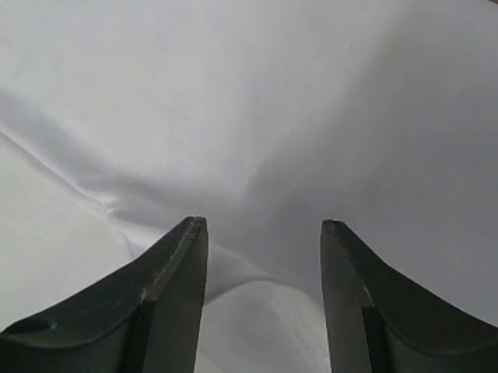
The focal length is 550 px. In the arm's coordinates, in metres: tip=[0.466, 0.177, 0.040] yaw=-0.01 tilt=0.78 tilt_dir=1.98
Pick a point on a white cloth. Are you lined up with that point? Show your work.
White cloth: pixel (90, 45)
Spot straight below the gripper: (290, 212)
Gap right in the picture ≈ -0.074 m
Gap up in the picture ≈ 0.052 m
Picture right, in the arm's axes = (cos(yaw), sin(yaw)) = (cos(-0.01), sin(-0.01)) = (1.000, -0.010)
Picture up, in the arm's axes = (-sin(yaw), cos(yaw)) = (0.010, 1.000)
Move = gap right × picture right + gap up × picture up = -0.074 × (1.000, -0.010) + 0.052 × (0.010, 1.000) = (-0.073, 0.053) m
New position = tip + move = (0.466, 0.177) + (-0.073, 0.053) = (0.393, 0.230) m
Distance to move = √((-0.073)² + 0.053²) = 0.090 m
Lined up (within 0.02 m)? 0.090 ≥ 0.02, so no
